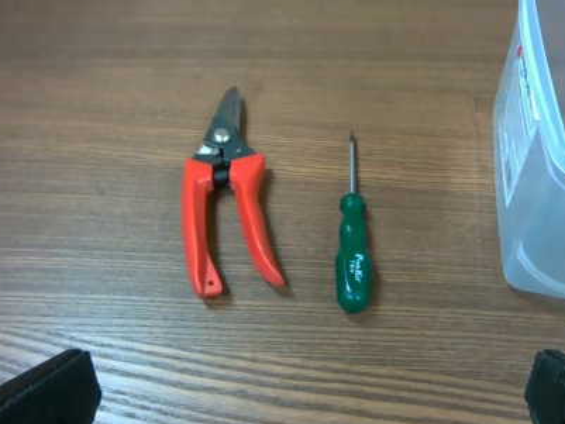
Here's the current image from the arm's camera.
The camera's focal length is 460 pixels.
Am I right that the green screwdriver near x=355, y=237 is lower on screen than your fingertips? No.
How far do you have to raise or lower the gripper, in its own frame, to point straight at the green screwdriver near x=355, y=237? 1.9 in down.
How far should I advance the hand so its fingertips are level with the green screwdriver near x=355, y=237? 5.7 in.
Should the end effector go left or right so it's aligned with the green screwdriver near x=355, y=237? Right.
